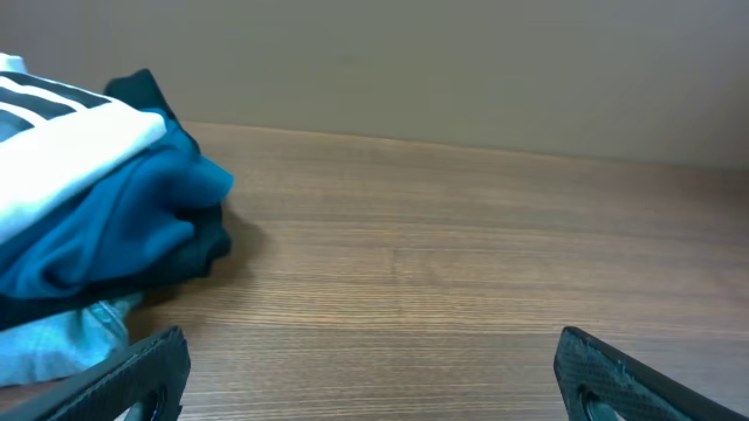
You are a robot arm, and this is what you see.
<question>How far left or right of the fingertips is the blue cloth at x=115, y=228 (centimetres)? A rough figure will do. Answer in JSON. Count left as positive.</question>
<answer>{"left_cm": 16}</answer>
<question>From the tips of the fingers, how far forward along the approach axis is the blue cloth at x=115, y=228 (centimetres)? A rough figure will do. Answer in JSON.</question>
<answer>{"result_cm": 13}</answer>
